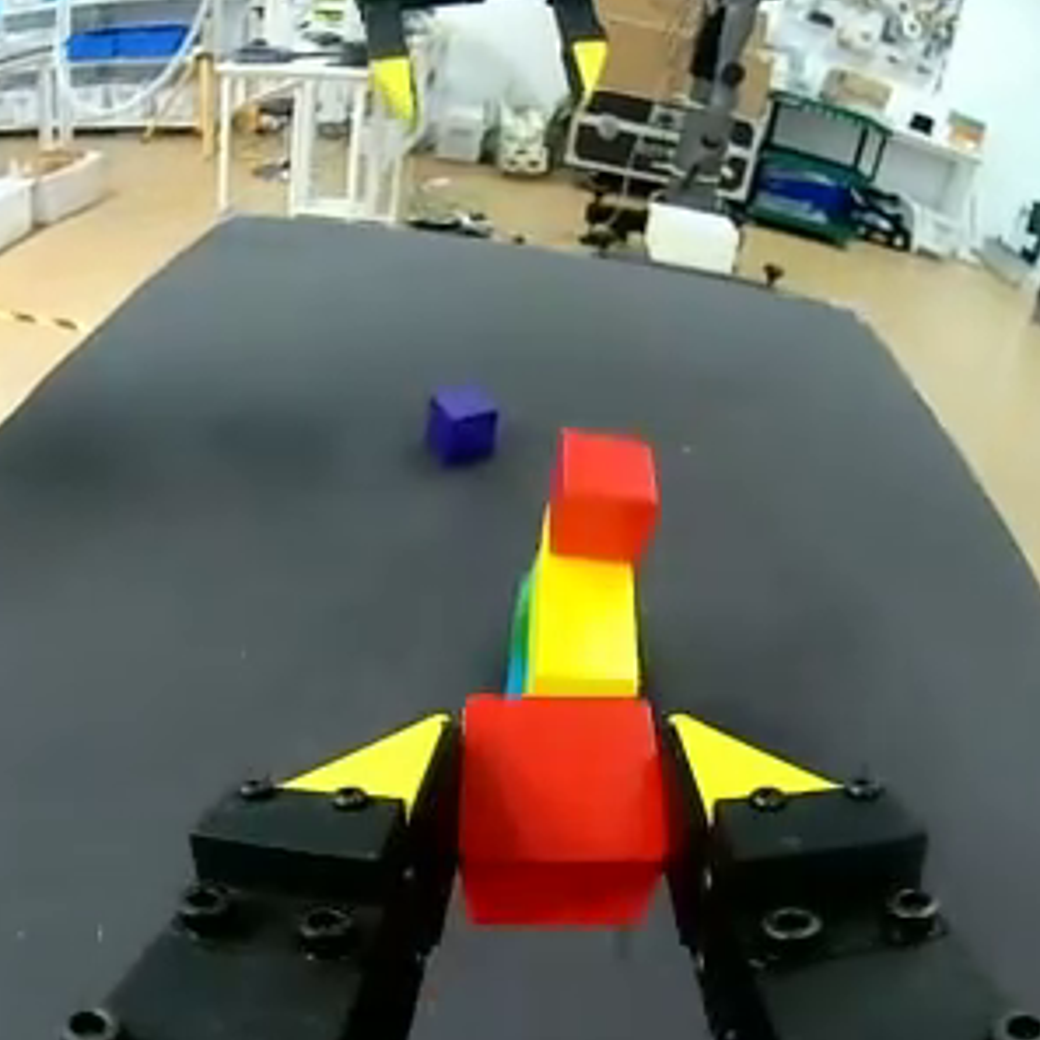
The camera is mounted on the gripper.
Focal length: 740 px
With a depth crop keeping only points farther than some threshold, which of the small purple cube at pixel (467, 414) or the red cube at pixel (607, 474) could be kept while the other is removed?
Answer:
the small purple cube
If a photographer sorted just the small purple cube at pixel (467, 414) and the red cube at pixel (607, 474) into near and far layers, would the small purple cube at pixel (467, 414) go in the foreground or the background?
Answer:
the background
